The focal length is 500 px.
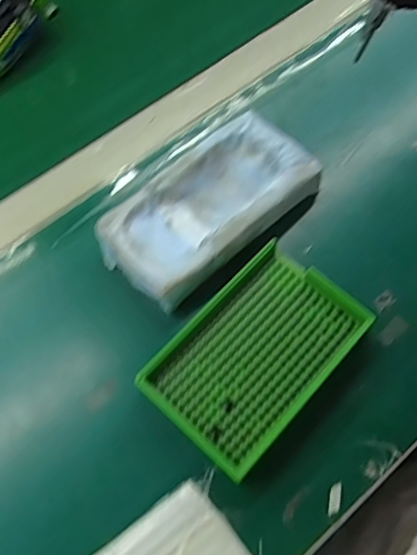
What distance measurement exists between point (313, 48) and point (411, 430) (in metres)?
0.331

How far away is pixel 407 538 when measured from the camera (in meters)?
0.360

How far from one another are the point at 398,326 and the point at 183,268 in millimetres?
156

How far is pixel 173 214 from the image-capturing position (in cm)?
37.3

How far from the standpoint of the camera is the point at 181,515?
0.307m

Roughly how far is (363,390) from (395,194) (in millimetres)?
156

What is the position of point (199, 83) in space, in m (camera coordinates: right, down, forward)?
(-0.008, -0.174, 0.451)

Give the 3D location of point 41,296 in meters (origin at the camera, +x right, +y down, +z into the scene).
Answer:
(-0.122, 0.014, 0.369)

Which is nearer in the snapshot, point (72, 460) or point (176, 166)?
point (72, 460)

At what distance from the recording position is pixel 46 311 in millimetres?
364

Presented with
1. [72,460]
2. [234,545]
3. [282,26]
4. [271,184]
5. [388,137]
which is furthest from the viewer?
[282,26]

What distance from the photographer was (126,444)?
0.331 metres

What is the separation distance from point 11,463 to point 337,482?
211mm

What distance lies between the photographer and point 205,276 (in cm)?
35.1

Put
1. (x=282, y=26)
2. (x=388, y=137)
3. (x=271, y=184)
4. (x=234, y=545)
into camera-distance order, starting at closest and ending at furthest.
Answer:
(x=234, y=545), (x=271, y=184), (x=388, y=137), (x=282, y=26)

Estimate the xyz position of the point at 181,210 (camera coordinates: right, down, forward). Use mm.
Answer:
(-20, -50, 375)

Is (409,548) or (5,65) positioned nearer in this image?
(409,548)

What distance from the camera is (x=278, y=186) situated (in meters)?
0.369

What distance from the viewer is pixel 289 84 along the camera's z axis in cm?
43.7

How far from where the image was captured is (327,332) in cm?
33.8

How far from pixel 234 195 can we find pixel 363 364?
156 millimetres

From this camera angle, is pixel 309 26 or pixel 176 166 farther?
pixel 309 26

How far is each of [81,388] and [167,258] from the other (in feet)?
0.357
